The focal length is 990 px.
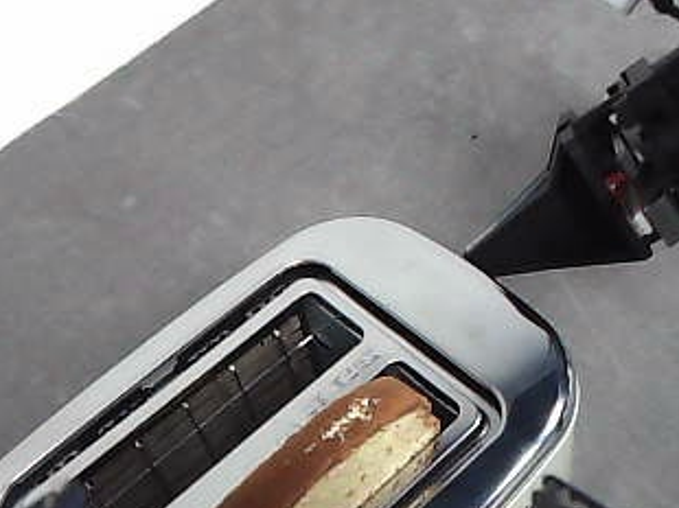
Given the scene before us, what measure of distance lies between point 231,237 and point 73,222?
0.122 metres

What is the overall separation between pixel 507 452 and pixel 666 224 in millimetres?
175

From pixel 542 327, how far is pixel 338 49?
46.2 cm

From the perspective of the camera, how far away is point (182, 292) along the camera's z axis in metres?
0.661

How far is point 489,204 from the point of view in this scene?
676 millimetres

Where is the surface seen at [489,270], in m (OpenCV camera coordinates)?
(0.083, 0.009, 0.553)

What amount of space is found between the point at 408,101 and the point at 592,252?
26.8cm

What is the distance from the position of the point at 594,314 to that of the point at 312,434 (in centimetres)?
32.8

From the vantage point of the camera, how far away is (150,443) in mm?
397

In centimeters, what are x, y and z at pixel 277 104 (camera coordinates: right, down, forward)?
(-4.8, -11.5, 77.2)

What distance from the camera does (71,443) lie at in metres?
0.390

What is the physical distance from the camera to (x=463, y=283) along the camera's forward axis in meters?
0.410

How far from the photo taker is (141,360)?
41.1cm

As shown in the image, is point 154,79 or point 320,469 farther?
point 154,79

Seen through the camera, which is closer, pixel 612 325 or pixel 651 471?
pixel 651 471

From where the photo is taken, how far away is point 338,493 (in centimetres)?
32.6

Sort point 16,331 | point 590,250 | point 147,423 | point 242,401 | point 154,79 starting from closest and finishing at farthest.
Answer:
1. point 147,423
2. point 242,401
3. point 590,250
4. point 16,331
5. point 154,79

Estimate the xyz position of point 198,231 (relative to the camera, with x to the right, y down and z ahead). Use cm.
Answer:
(-9.9, -1.6, 69.5)

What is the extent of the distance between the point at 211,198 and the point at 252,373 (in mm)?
311

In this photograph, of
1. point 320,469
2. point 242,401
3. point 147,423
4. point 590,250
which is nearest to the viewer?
point 320,469

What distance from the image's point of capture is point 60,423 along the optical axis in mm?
395

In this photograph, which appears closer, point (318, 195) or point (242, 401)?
point (242, 401)

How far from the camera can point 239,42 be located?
0.829 metres
